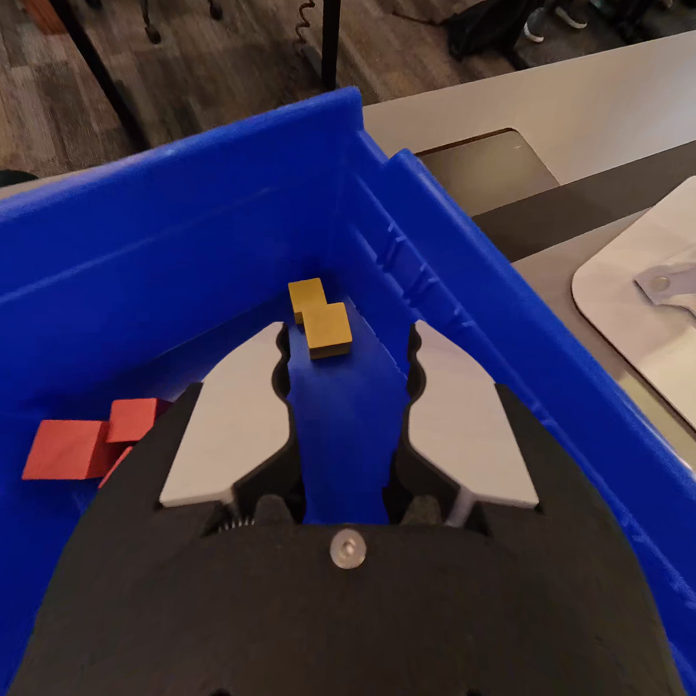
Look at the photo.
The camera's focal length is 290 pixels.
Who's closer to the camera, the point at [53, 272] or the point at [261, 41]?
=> The point at [53, 272].
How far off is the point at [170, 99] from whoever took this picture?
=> Roughly 1.489 m.
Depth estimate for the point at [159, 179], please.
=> Roughly 0.100 m.
